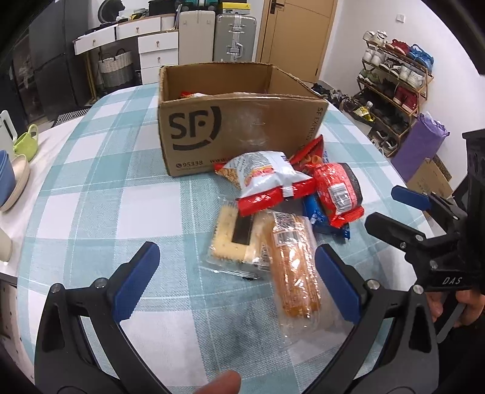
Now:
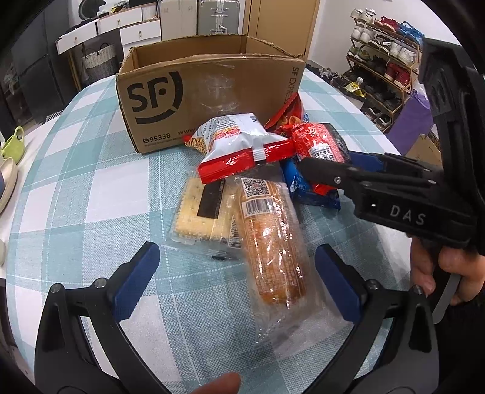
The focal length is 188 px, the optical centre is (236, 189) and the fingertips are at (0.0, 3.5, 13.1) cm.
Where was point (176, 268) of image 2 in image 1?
[210, 287]
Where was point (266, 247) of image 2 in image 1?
[293, 271]
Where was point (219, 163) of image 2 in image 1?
[256, 198]
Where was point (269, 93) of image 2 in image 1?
[294, 131]
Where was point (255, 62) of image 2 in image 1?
[287, 103]
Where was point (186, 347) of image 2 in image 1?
[215, 354]
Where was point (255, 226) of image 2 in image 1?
[285, 254]
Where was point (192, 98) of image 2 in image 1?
[228, 132]
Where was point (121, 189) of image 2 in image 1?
[153, 209]
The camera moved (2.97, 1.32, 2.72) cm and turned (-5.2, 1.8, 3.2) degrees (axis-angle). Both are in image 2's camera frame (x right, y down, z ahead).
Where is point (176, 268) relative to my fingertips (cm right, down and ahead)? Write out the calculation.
Same point in image 1: (210, 287)
Lens distortion: too large to triangulate
Depth by eye ~ 17.0 cm
Right of the camera ~ -6.0 cm
Down from the camera ~ 8.0 cm
From the fingertips = (right, down, depth) - fingertips = (-6.0, 8.0, 17.0) - (0.0, 3.5, 13.1) = (-6.0, 4.5, 3.9) cm
Between the fingers? no
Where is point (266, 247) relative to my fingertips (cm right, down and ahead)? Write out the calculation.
Same point in image 1: (293, 271)
Lens distortion: too large to triangulate
Depth by eye ~ 12.2 cm
Right of the camera ~ 2.1 cm
Down from the camera ~ 3.9 cm
From the fingertips = (right, down, depth) - fingertips = (2.1, 3.9, 12.2) - (0.0, 3.5, 13.1) = (2.1, 0.4, -0.9) cm
Between the fingers? maybe
